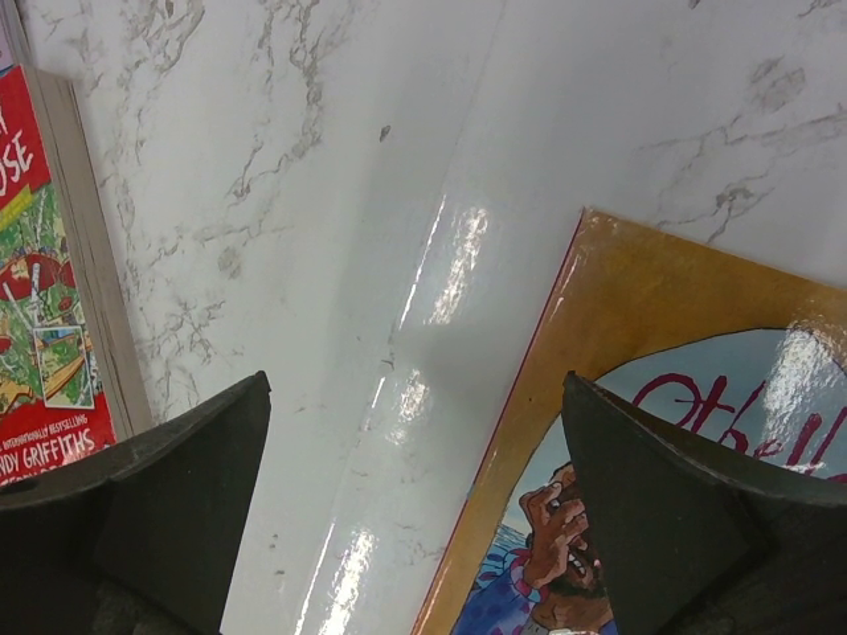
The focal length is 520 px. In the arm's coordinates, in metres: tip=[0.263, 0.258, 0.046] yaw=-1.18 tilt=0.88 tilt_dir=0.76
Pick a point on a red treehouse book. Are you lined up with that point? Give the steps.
Red treehouse book: pixel (54, 410)
Spot straight below the gripper: (455, 372)
Gap right in the picture ≈ -0.197 m
Gap up in the picture ≈ -0.027 m
Picture right, in the arm's axes = (cos(yaw), sin(yaw)) = (cos(-1.18), sin(-1.18)) = (0.381, -0.925)
Picture up, in the arm's axes = (-sin(yaw), cos(yaw)) = (0.925, 0.381)
Move = gap right × picture right + gap up × picture up = -0.197 × (0.381, -0.925) + (-0.027) × (0.925, 0.381) = (-0.100, 0.172) m
New position = tip + move = (0.263, 0.258) + (-0.100, 0.172) = (0.163, 0.430) m
Length of the move = √((-0.100)² + 0.172²) = 0.199 m
Lined up (within 0.02 m)? 0.199 ≥ 0.02, so no
